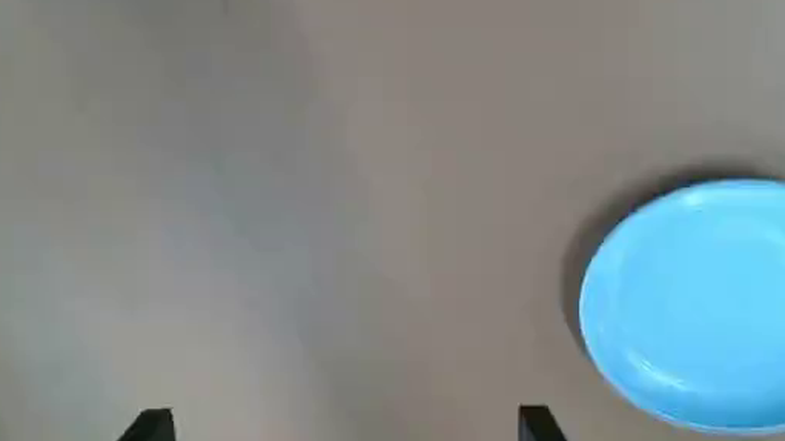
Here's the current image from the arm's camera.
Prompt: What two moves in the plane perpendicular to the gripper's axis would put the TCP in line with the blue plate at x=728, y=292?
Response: right: 25.4 cm, then down: 4.1 cm

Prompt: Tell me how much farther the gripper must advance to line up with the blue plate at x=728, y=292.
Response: 26.5 cm

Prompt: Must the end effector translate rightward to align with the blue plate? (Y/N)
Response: Y

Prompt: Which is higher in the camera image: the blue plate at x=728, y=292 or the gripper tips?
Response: the blue plate at x=728, y=292

